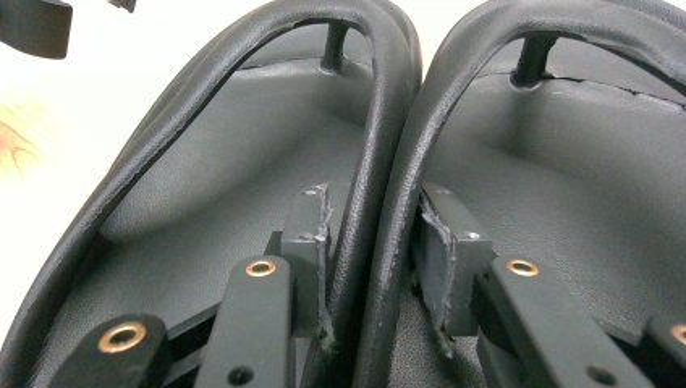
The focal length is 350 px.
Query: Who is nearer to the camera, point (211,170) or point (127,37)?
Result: point (211,170)
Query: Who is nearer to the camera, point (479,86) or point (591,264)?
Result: point (591,264)
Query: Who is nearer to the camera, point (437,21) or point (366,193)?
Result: point (366,193)
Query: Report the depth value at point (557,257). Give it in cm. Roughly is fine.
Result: 13
